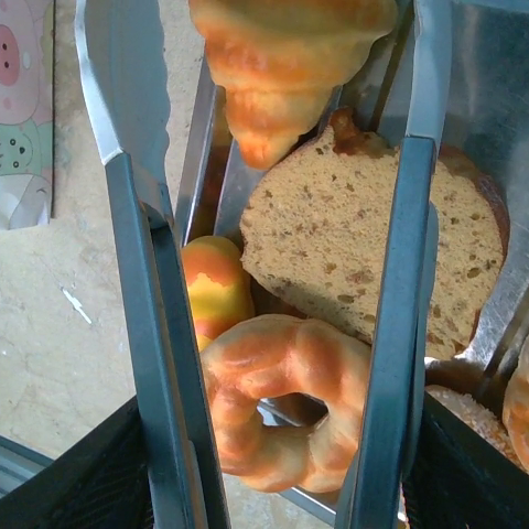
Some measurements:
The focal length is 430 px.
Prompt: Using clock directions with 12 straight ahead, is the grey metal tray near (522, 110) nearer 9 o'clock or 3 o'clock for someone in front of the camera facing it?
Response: 9 o'clock

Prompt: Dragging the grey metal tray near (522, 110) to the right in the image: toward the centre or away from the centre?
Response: Away from the centre

